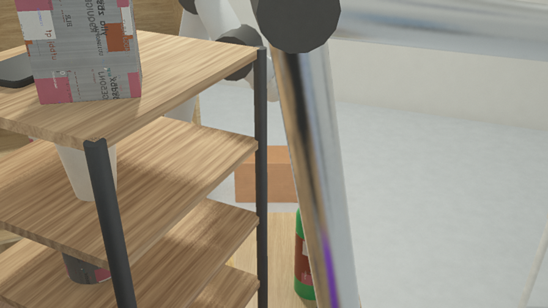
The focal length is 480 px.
The distance between the lens and the surface at (355,189) is 2.65 metres.
The distance between the lens and the surface at (321,80) is 0.53 metres.
The distance between the lens and the surface at (503,260) is 2.14 metres.
The distance between the lens and the surface at (248,306) is 0.96 metres.
The distance between the lens and the surface at (433,286) is 2.00 metres.
The distance between the lens and the surface at (251,162) is 2.41 metres.
Measured from the camera, the surface at (286,235) is 1.15 metres away.
